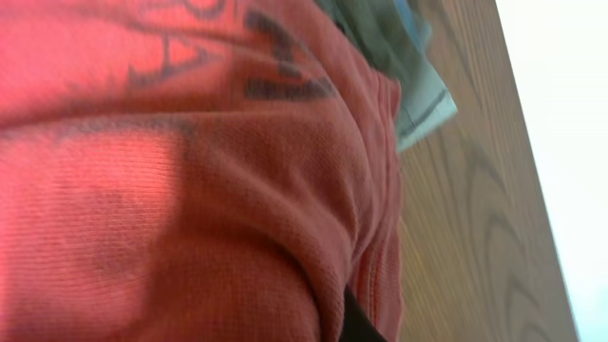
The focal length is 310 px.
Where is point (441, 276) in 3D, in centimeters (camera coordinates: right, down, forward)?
(15.3, 12.0, 34.8)

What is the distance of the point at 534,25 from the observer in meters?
0.306

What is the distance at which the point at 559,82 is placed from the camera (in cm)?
31.7

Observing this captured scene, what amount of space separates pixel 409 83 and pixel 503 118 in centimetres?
20.5

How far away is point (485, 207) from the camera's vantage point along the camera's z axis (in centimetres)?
36.6

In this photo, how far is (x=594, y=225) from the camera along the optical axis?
37.3 centimetres

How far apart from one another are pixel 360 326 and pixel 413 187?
26.4cm

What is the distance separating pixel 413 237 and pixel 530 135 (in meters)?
0.206

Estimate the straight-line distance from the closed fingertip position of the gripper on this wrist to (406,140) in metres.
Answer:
0.161

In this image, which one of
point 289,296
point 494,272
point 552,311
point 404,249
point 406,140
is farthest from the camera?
point 552,311

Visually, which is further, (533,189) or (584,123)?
(533,189)

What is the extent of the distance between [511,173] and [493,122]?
3.04 inches

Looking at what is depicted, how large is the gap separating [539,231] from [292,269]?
0.490 meters

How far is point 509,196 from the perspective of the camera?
0.384 m

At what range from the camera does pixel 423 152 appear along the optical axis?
1.009 feet

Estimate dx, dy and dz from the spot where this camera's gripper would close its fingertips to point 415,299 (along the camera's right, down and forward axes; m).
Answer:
(0.120, 0.106, 0.239)

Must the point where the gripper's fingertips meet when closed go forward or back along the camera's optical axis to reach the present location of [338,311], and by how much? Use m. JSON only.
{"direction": "back", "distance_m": 0.030}

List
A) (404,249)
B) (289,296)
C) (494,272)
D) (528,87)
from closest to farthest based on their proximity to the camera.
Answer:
(289,296) → (404,249) → (528,87) → (494,272)

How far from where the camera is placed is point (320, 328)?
0.204 ft

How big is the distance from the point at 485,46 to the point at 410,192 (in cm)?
17.8

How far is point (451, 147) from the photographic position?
1.065 feet

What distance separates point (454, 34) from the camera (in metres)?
0.303

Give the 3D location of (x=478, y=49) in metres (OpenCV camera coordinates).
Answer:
(0.181, -0.128, 0.321)

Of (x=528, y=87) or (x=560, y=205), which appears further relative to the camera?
(x=560, y=205)

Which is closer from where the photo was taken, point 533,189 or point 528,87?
point 528,87

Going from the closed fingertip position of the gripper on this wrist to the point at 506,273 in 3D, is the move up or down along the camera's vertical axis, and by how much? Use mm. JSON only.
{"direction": "down", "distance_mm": 101}

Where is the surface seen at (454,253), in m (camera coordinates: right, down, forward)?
(0.170, 0.094, 0.352)
